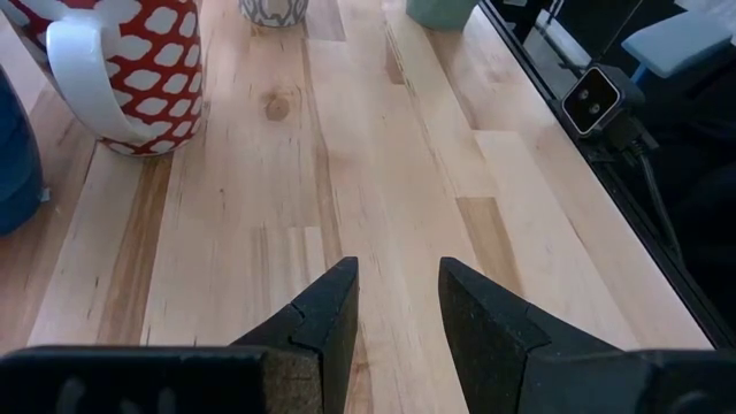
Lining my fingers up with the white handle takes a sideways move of 12.4 cm left.
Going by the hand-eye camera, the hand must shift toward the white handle up.
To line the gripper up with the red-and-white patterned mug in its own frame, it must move 6.7 cm up.
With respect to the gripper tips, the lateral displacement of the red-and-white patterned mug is 12.3 cm left.
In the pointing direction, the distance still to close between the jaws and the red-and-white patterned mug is 7.9 cm.
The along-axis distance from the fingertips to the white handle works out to 6.0 cm.
